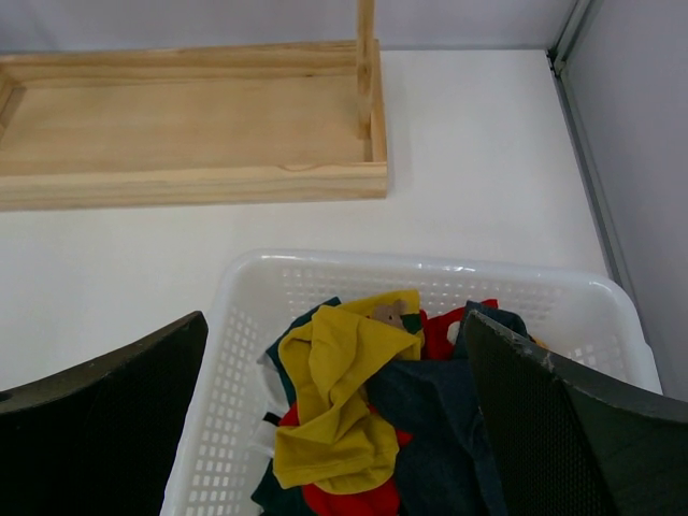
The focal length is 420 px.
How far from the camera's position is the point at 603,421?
72 mm

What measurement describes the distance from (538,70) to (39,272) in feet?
2.369

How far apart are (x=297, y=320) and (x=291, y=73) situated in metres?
0.394

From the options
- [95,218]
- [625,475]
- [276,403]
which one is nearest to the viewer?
[625,475]

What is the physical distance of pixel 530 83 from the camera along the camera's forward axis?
1.986ft

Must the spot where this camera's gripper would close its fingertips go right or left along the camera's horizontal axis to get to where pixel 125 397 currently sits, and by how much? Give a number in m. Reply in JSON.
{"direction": "left", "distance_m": 0.045}

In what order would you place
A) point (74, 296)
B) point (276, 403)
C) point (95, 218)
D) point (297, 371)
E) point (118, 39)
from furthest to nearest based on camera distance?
point (118, 39), point (95, 218), point (74, 296), point (276, 403), point (297, 371)

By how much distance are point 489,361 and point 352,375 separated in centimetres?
18.7

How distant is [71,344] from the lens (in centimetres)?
44.8

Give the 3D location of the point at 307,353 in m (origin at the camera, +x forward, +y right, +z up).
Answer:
(0.352, -0.030, -0.077)

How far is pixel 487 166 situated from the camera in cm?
53.9

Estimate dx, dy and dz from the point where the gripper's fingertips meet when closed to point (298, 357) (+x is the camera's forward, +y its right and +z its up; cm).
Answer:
(20.4, -3.5, -6.0)

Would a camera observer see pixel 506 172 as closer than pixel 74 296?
No

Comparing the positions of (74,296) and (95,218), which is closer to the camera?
(74,296)

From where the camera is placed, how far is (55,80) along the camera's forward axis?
62.0 cm

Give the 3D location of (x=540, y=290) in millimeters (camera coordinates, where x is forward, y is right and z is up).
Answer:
(361, 169, -25)

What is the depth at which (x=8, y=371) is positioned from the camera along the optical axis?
43.7 centimetres

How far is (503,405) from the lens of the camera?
0.114 meters

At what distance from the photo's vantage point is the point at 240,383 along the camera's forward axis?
1.210ft

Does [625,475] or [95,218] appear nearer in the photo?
[625,475]

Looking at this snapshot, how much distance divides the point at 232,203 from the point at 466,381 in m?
0.355

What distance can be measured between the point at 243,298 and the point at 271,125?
0.299 m

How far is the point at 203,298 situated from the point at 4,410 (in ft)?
1.361

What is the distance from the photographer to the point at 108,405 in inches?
3.40

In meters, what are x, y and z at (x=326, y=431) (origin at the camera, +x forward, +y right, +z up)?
(0.319, -0.013, -0.129)

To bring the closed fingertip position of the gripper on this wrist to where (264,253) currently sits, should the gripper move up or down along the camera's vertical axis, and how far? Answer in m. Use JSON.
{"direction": "up", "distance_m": 0.028}

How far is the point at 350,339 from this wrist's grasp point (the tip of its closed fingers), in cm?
17.1
